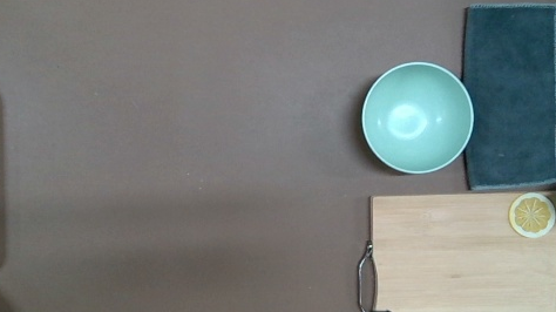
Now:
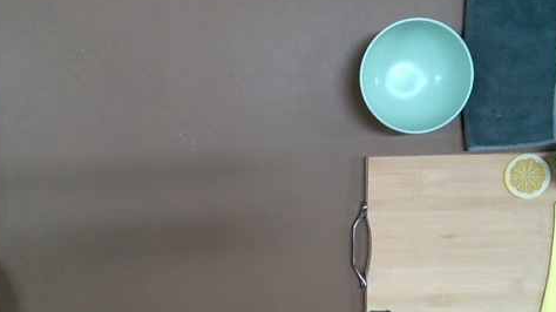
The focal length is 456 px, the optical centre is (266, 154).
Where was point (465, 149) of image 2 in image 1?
[468, 188]
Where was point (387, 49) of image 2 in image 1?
[389, 92]
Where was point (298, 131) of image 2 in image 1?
[303, 172]
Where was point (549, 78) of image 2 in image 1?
[549, 118]
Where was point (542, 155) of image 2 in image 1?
[546, 194]
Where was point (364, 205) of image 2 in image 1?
[369, 245]
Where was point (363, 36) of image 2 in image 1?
[365, 80]
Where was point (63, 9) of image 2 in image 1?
[80, 56]
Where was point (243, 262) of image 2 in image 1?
[249, 301]
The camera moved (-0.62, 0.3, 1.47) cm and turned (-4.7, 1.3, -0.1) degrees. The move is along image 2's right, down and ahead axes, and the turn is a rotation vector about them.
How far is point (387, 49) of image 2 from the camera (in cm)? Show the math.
Same point in image 1: (389, 92)
Lens distortion: small
With the camera's turn undone = (389, 92) rotated by (4.7, -1.3, 0.1) degrees = (380, 54)
Parallax in x = 380 - 387 = -7 px, too small to triangulate
Depth by eye ≈ 55.4 cm
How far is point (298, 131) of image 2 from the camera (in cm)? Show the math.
Same point in image 1: (303, 172)
Lens distortion: small
With the camera's turn undone = (303, 172) rotated by (4.7, -1.3, 0.1) degrees = (293, 135)
Parallax in x = 293 - 298 = -5 px, too small to triangulate
Depth by eye ≈ 58.6 cm
